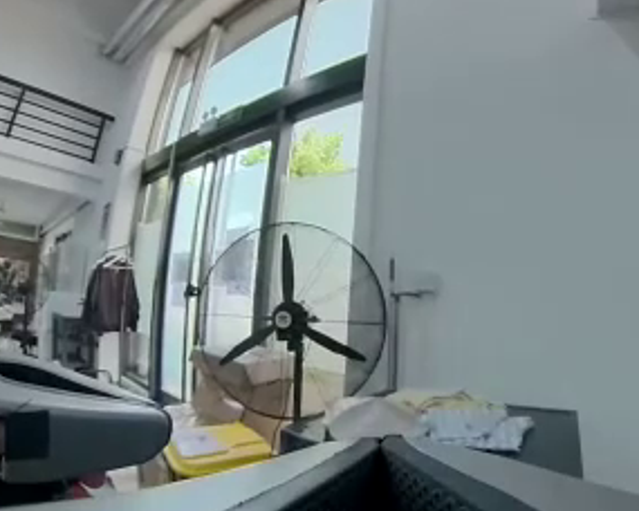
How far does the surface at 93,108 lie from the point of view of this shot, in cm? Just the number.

427.0

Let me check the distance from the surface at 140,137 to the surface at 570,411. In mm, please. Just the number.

4627

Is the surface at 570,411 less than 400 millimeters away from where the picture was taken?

No

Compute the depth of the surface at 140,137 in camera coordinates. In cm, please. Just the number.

388.7

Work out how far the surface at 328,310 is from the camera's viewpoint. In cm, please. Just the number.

149.1

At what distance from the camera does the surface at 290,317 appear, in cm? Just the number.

128.1

